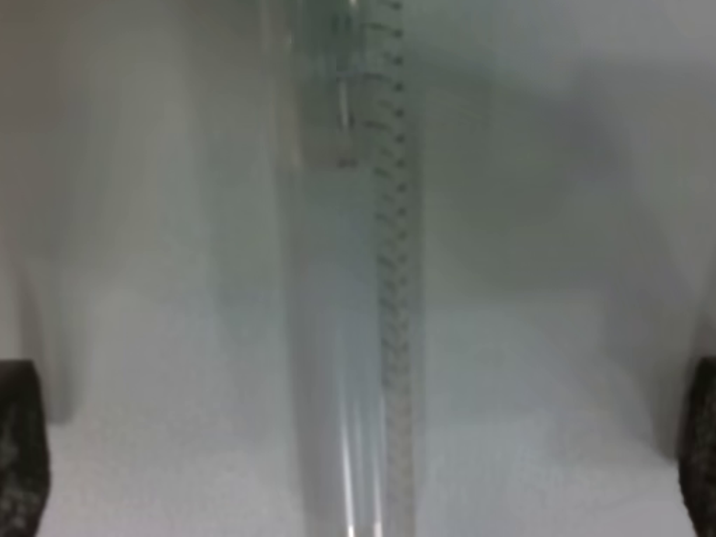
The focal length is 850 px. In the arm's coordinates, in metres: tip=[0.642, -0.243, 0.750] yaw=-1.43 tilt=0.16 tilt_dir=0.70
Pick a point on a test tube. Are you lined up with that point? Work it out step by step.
Test tube: pixel (345, 216)
Spot straight below the gripper: (359, 367)
Offset right in the picture ≈ -0.003 m
Offset up in the picture ≈ 0.025 m
Picture right, in the arm's axes = (cos(yaw), sin(yaw)) = (cos(-1.43), sin(-1.43)) = (0.140, -0.990)
Picture up, in the arm's axes = (-sin(yaw), cos(yaw)) = (0.990, 0.140)
Move = offset right × picture right + offset up × picture up = -0.003 × (0.140, -0.990) + 0.025 × (0.990, 0.140) = (0.024, 0.006) m
Goal = tip + move = (0.642, -0.243) + (0.024, 0.006) = (0.666, -0.237) m
Length of the move = √(0.024² + 0.006²) = 0.025 m
Lined up (within 0.02 m)? 0.025 ≥ 0.02, so no
